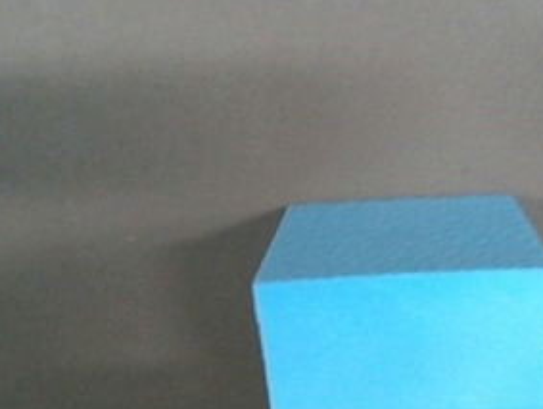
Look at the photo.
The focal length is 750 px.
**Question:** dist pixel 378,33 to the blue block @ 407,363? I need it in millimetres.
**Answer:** 88

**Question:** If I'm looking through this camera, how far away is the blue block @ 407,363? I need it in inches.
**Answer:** 6

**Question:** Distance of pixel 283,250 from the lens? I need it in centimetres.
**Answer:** 16

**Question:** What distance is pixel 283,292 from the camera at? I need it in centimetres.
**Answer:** 14

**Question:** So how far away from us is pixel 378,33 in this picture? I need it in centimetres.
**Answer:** 19

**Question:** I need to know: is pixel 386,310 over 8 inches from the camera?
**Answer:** No.

